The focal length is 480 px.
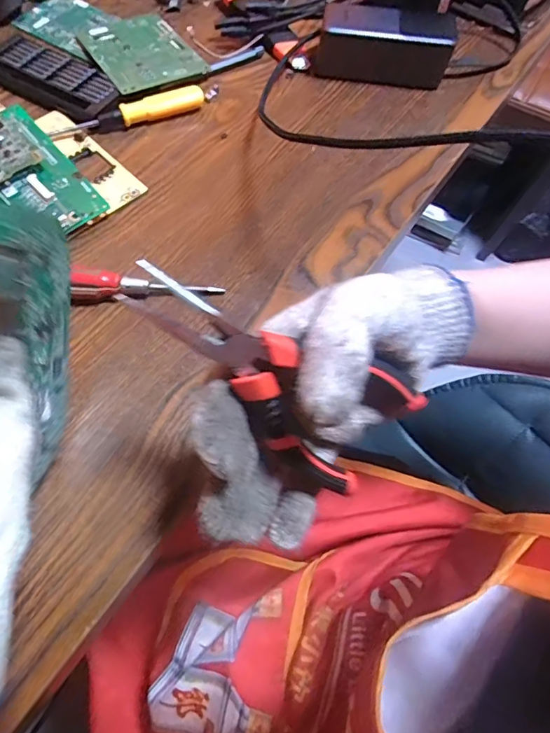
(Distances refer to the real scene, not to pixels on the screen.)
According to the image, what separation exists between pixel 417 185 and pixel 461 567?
31.1cm

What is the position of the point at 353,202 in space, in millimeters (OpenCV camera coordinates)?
(67, -146, 424)

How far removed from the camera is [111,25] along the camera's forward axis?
481 mm

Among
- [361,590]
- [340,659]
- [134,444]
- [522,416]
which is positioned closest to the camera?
[134,444]

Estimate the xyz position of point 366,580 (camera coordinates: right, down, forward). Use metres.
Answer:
(0.074, 0.178, 0.433)

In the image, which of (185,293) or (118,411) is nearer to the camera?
(185,293)

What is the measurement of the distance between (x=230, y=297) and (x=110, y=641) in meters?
0.346

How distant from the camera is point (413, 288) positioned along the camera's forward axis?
25.9cm

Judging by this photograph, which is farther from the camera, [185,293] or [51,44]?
[51,44]

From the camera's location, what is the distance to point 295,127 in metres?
0.450

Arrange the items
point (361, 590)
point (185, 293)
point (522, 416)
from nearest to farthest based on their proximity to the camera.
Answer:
1. point (185, 293)
2. point (361, 590)
3. point (522, 416)

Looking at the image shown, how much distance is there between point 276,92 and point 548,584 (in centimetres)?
45.9

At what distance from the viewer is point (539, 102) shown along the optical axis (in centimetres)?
92.4

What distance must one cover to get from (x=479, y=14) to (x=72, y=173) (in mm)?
483

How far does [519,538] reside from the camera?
233 millimetres

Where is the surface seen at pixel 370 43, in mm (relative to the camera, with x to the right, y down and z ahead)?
(92, -313, 455)

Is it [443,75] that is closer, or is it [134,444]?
[134,444]

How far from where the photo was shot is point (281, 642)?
1.342ft

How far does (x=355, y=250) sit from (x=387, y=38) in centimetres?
22.3

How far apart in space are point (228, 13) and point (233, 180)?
262 millimetres

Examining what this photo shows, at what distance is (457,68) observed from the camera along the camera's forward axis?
488 millimetres

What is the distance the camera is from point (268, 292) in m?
0.374

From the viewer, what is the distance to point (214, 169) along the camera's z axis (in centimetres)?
42.1
